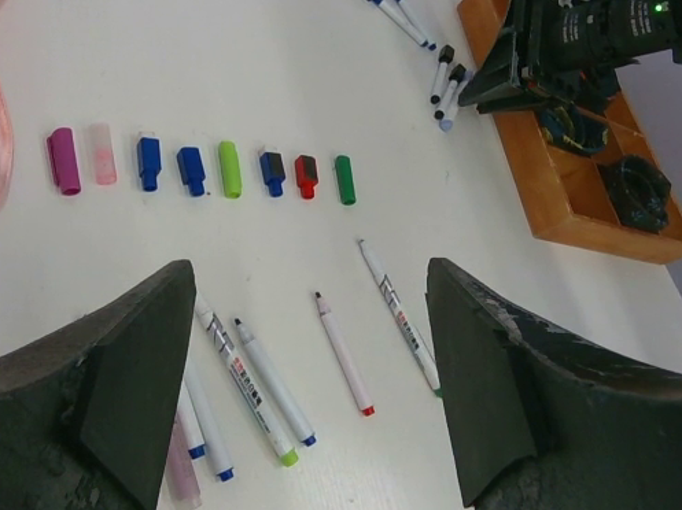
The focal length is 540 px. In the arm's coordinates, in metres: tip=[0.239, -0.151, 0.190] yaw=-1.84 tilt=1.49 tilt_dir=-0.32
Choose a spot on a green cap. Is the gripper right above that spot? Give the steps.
Green cap: at (231, 172)
Spot straight below the gripper: (132, 407)
Offset right in the image ≈ 0.036 m
Offset up in the image ≈ 0.160 m
Image right, in the arm's axes = (cos(yaw), sin(yaw)) = (cos(-1.84), sin(-1.84)) = (-0.266, -0.964)
Image up, in the arm's axes = (-sin(yaw), cos(yaw)) = (0.964, -0.266)
Move = offset right × image right + offset up × image up = 0.036 × (-0.266, -0.964) + 0.160 × (0.964, -0.266) = (0.145, -0.077) m
Goal = tip + move = (0.239, -0.151) + (0.145, -0.077) = (0.384, -0.228) m
Distance to move = √(0.145² + (-0.077)²) = 0.164 m
Lined up (within 0.02 m)? 0.164 ≥ 0.02, so no
